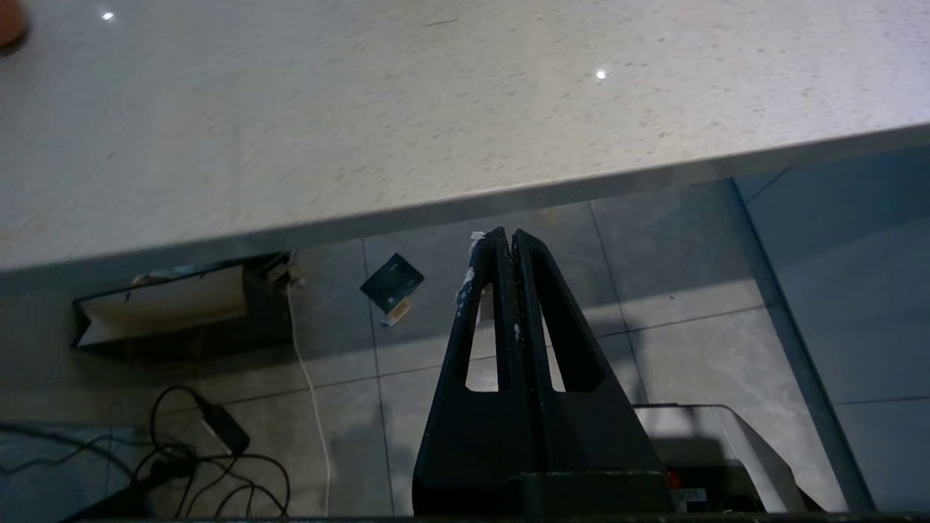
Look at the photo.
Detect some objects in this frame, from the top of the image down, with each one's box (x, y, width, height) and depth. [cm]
- dark green card: [360, 253, 64, 60], 118.7 cm
- black power adapter: [198, 401, 53, 55], 103.6 cm

